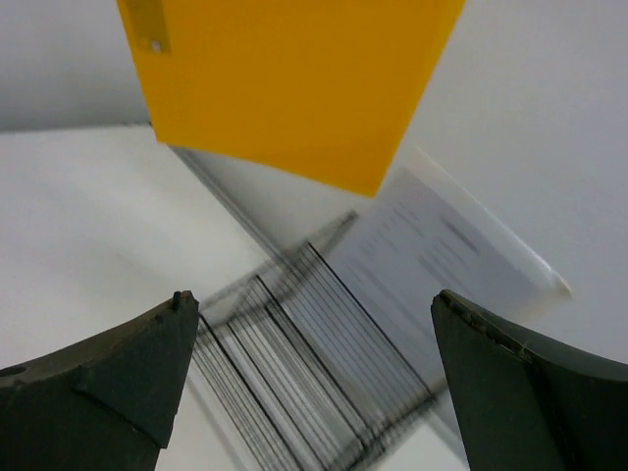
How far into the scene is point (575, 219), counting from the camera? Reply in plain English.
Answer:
Its depth is about 0.517 m.
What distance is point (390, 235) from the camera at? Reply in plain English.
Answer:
Roughly 0.510 m from the viewpoint.
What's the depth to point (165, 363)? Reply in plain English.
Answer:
It's 0.117 m away.
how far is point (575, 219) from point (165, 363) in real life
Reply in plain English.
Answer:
Close to 0.570 m.
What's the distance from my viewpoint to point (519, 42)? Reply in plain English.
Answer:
About 0.504 m from the camera.
